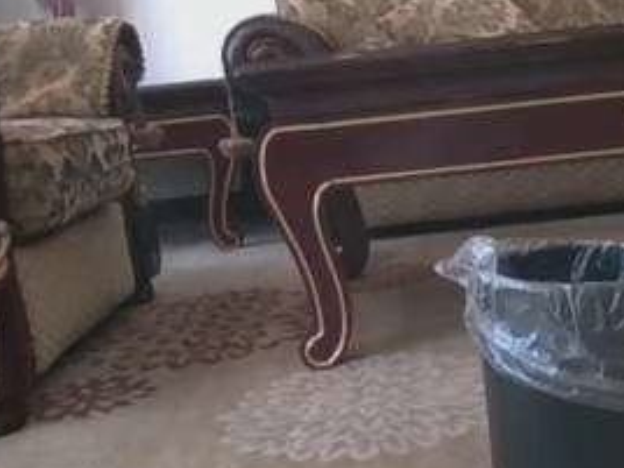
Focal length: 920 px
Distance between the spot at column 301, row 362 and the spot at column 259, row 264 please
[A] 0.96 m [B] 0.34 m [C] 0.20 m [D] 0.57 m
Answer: [A]
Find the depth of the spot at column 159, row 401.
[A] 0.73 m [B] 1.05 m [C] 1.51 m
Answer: [C]
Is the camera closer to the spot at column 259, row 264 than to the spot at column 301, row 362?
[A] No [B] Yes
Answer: [A]
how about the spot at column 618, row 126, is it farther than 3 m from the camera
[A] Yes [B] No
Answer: [B]
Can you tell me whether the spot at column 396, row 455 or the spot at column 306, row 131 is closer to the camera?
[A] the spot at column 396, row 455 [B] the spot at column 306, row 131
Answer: [A]
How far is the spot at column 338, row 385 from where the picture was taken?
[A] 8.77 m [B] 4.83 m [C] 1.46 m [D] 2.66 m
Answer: [C]
